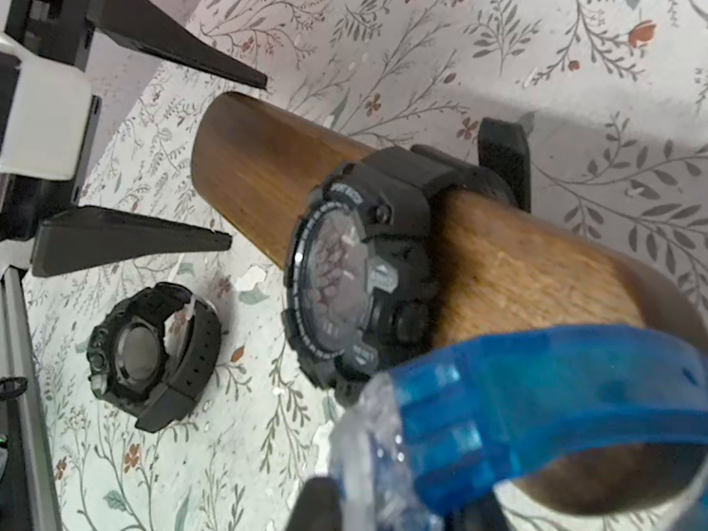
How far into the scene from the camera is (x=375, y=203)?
0.508 feet

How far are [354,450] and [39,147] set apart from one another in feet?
0.461

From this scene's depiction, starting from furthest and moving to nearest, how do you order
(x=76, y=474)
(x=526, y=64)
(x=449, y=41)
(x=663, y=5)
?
(x=76, y=474), (x=449, y=41), (x=526, y=64), (x=663, y=5)

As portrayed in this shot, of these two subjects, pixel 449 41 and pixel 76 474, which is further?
pixel 76 474

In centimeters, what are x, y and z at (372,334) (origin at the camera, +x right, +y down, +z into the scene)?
(0.5, 1.4, 15.4)

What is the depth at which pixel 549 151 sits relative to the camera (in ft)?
0.844

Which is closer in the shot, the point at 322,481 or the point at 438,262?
the point at 322,481

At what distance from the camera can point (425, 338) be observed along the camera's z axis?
0.509ft

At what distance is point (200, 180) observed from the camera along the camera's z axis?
11.24 inches

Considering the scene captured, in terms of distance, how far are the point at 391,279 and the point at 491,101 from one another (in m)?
0.172

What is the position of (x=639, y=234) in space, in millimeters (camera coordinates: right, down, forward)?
(99, -11, 216)

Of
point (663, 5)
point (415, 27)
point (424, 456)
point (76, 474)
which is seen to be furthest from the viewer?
point (76, 474)

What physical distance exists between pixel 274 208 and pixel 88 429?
0.310 metres

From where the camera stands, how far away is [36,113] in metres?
0.180

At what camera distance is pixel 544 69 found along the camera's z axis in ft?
0.904

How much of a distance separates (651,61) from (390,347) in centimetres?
16.4

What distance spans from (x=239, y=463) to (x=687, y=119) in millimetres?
250

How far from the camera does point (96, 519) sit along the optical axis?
1.346 feet

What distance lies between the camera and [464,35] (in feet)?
1.077

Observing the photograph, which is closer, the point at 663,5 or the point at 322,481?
the point at 322,481

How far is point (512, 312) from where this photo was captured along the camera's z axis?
14.0cm

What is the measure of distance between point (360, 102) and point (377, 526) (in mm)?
318

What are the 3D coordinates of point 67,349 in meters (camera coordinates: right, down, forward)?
(-0.230, 0.058, 0.553)
